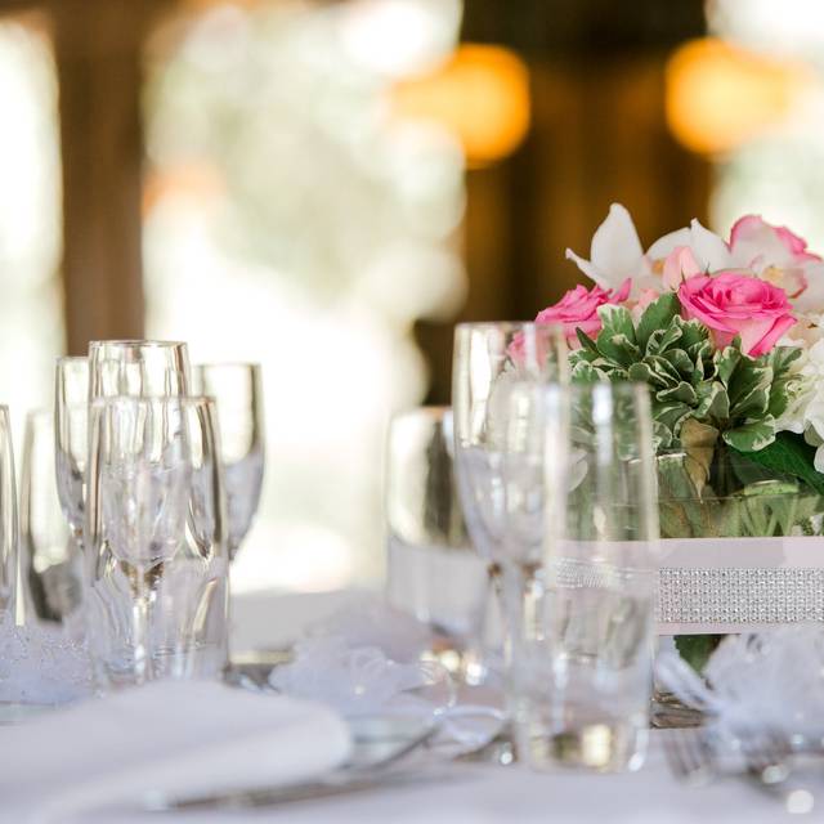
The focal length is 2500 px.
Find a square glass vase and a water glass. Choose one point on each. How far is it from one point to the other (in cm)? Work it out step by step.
Square glass vase: pixel (773, 515), depth: about 119.3 cm
Water glass: pixel (589, 581), depth: about 102.4 cm
Difference in the image plane: about 8.8 cm
Depth difference = 119.3 - 102.4 = 16.9 cm
Total distance = sqrt(difference in the image plane^2 + depth difference^2) = sqrt(8.8^2 + 16.9^2) = 19.1 cm
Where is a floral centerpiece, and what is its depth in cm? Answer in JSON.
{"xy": [761, 402], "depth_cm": 117.5}
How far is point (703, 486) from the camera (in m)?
1.19
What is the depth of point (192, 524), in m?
1.11
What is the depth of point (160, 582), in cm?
110.6
